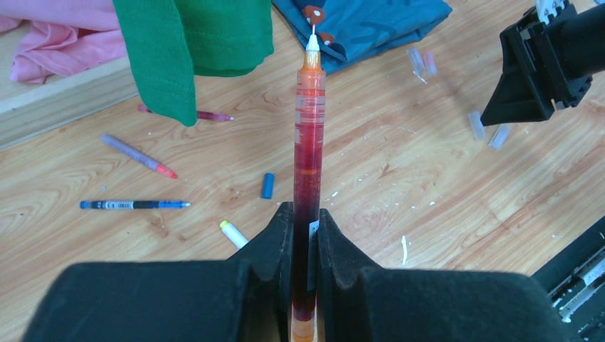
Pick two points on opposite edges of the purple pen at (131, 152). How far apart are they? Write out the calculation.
True size: about 10.5 cm
Endpoints: (101, 135), (177, 177)
Apparent size = sqrt((177 - 101)^2 + (177 - 135)^2) = 87 px
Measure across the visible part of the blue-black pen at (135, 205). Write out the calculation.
True size: about 12.0 cm
Endpoints: (80, 205), (190, 205)
Apparent size = 190 - 80 = 110 px
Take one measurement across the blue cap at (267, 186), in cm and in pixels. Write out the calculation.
True size: about 3.1 cm
Endpoints: (266, 198), (269, 173)
Apparent size = sqrt((269 - 266)^2 + (198 - 173)^2) = 25 px
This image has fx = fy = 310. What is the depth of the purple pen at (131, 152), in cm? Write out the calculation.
Distance = focal length * true size / apparent size = 310 * 10.5 / 87 = 37.4 cm
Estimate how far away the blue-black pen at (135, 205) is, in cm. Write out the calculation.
Distance = focal length * true size / apparent size = 310 * 12.0 / 110 = 33.8 cm
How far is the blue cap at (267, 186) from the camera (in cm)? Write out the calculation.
Distance = focal length * true size / apparent size = 310 * 3.1 / 25 = 38.4 cm
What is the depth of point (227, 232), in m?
0.349
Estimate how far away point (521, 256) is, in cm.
38.0
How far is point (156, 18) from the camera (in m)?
0.118
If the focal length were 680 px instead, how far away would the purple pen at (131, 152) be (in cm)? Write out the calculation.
Distance = focal length * true size / apparent size = 680 * 10.5 / 87 = 82.1 cm
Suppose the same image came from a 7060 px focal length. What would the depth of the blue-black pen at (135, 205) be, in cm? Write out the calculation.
Distance = focal length * true size / apparent size = 7060 * 12.0 / 110 = 770.2 cm
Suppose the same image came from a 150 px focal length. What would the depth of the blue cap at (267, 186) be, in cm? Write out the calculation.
Distance = focal length * true size / apparent size = 150 * 3.1 / 25 = 18.6 cm
